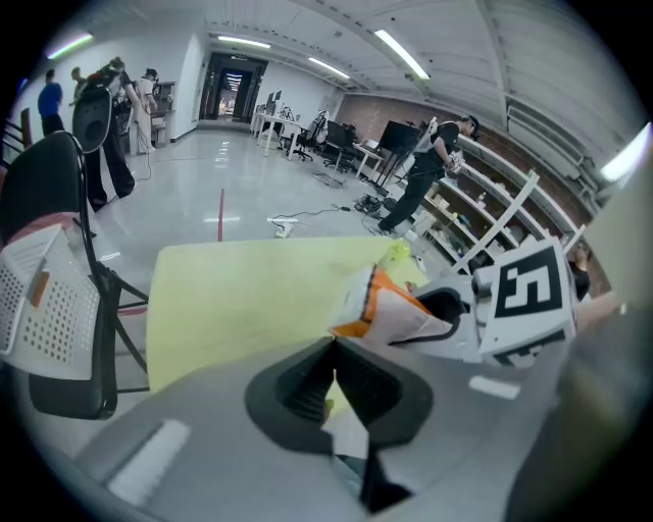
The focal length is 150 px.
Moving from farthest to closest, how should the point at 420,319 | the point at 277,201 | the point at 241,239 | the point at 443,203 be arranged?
the point at 443,203, the point at 277,201, the point at 241,239, the point at 420,319

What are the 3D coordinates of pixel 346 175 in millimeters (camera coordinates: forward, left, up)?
(3344, -346, 2013)

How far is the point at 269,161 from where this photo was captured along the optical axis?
90.81 inches

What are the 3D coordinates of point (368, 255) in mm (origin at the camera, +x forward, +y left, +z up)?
(630, -155, 24)

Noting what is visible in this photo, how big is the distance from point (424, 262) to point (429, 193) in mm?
1486

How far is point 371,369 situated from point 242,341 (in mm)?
296

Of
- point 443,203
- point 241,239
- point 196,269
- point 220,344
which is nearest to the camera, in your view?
point 220,344

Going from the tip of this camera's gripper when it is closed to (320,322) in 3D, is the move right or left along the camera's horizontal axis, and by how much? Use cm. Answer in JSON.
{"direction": "left", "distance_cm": 3.4}

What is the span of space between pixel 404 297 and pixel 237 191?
1.762 meters

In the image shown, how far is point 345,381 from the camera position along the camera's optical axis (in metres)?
0.088

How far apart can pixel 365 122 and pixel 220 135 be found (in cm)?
418.8

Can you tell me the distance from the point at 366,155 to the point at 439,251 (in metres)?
2.761

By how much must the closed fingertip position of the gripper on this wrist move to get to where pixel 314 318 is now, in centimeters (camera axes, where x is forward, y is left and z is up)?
(25.2, 4.9, -8.8)

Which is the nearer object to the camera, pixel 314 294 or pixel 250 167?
pixel 314 294

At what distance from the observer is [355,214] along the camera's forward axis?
1.955 meters

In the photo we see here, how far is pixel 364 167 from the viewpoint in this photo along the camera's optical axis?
155.96 inches

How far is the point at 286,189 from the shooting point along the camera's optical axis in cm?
175.0

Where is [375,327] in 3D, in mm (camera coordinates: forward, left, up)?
(143, -44, -67)

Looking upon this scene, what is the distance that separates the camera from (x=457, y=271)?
209.8cm

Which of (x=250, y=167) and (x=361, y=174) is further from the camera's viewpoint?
(x=361, y=174)

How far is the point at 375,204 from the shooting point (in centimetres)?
227.3

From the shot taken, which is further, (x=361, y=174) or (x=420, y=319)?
(x=361, y=174)

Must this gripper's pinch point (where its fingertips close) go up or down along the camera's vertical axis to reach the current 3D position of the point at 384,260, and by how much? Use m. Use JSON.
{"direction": "up", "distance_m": 0.055}

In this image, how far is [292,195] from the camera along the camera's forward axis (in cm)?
168.8

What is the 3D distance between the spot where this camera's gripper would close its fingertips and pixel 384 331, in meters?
0.061

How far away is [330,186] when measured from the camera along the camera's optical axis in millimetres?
2402

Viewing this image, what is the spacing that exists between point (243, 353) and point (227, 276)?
18.8 cm
